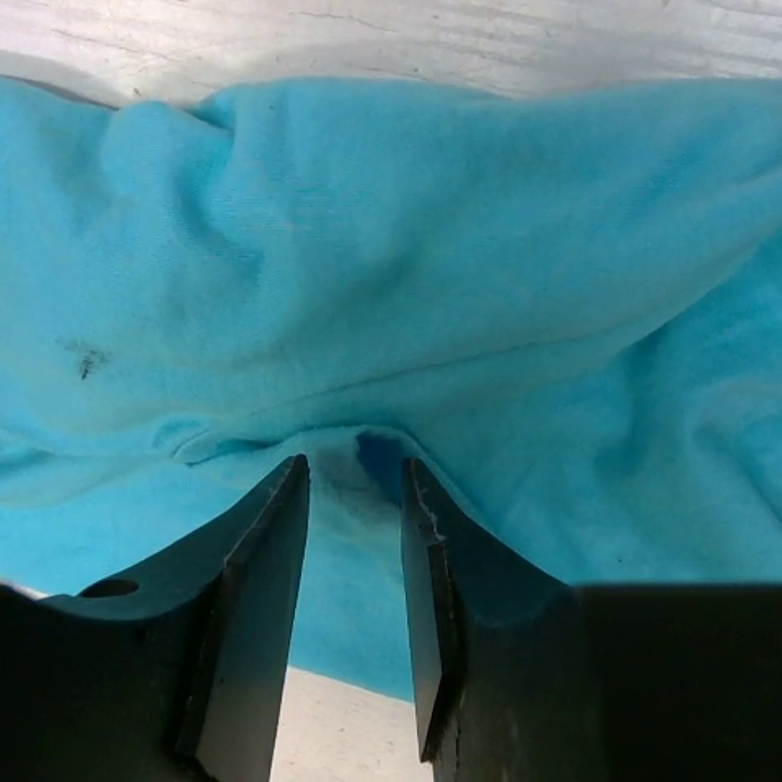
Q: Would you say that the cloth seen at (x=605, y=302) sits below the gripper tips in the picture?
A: no
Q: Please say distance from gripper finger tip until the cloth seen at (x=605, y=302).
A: 2.6in
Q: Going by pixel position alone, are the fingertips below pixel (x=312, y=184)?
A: yes
